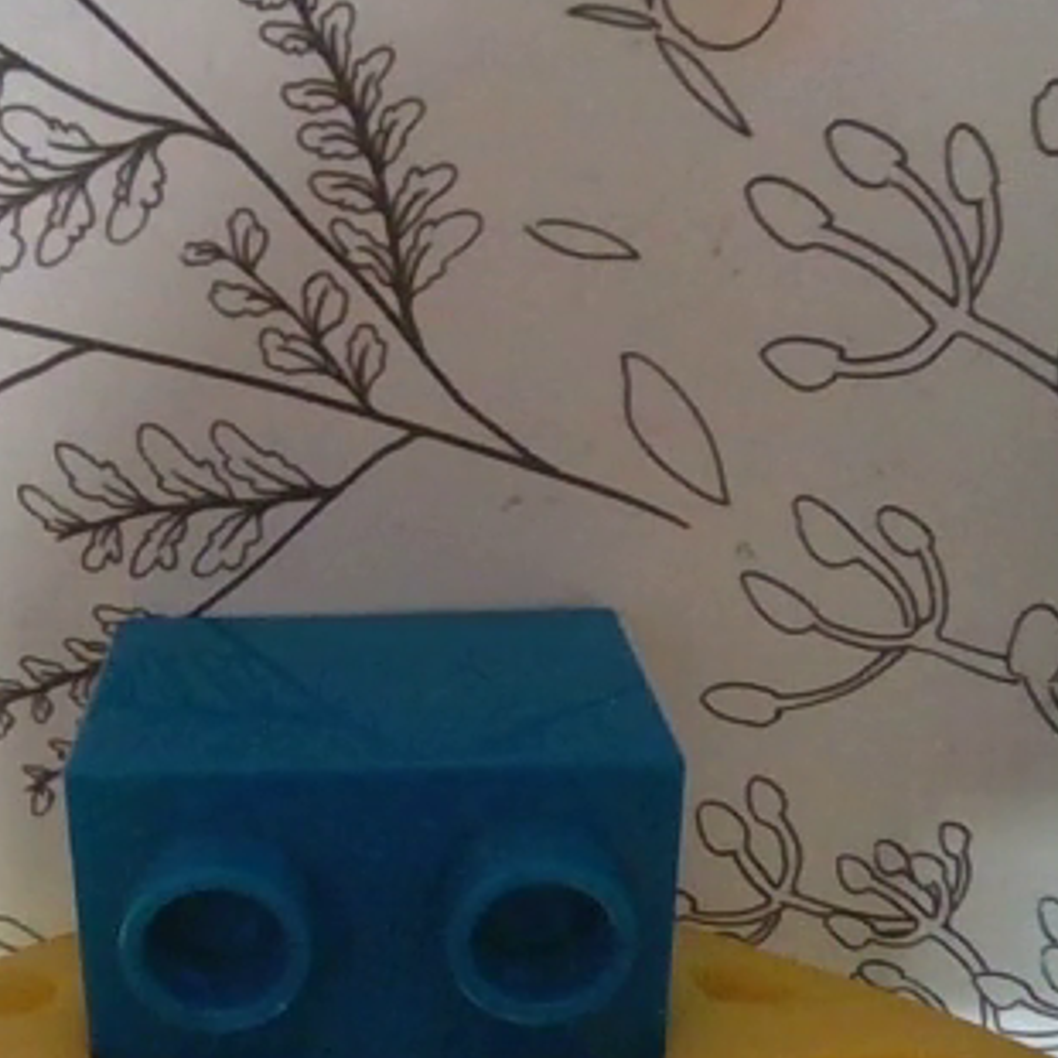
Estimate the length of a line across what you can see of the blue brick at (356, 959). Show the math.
Actual size ≈ 3.1 cm
Endpoints: (83, 959), (667, 959)
Size in pixels = 667 − 83 = 584 px
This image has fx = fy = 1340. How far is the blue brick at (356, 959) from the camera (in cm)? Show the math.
Distance = focal length × actual size / size in pixels = 1340 × 3.1 / 584 = 7.1 cm
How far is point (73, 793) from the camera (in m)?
0.068
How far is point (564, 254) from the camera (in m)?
0.078
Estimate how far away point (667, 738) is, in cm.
6.9
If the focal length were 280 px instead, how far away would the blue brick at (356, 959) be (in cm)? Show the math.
Distance = focal length × actual size / size in pixels = 280 × 3.1 / 584 = 1.5 cm
